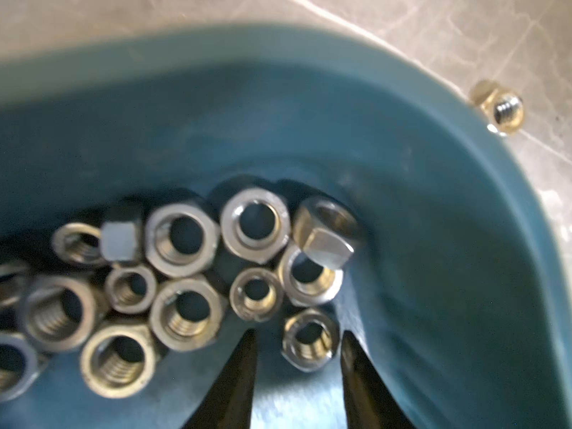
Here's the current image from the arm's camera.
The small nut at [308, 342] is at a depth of 4 in.
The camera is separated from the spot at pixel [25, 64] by 4 in.
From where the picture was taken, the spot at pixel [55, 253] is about 3 in away.
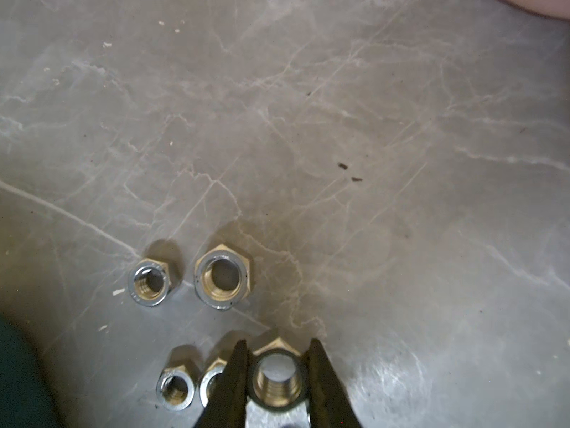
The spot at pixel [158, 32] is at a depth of 5 in.
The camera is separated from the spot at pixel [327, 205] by 5 in.
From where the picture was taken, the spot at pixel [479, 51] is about 5 in away.
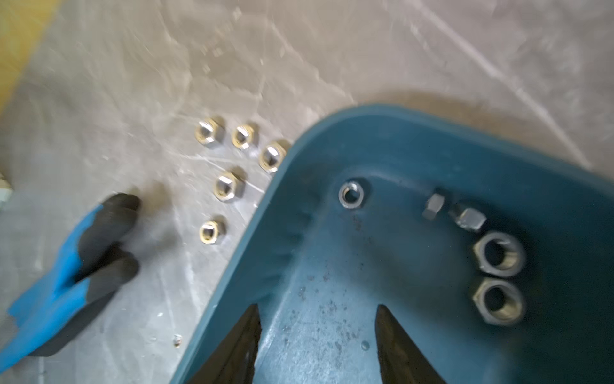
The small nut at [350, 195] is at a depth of 7 in.
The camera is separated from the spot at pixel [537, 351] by 5 in.
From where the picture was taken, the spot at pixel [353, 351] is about 6 in away.
